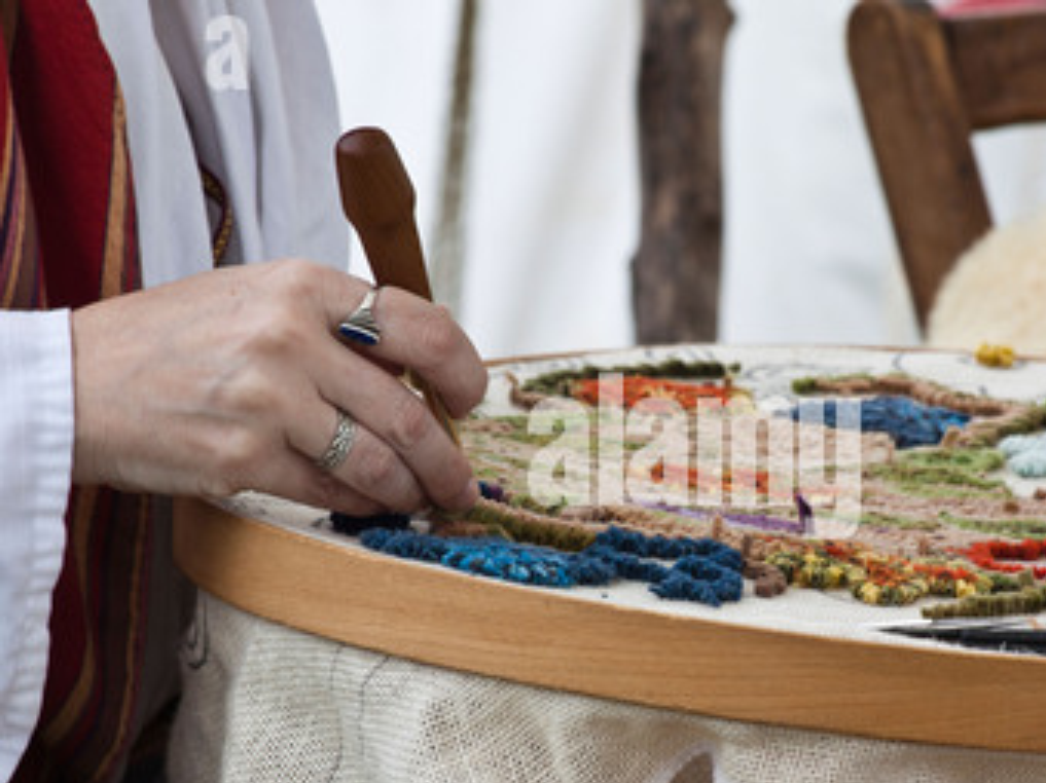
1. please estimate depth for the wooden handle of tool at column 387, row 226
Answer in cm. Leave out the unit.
80.8
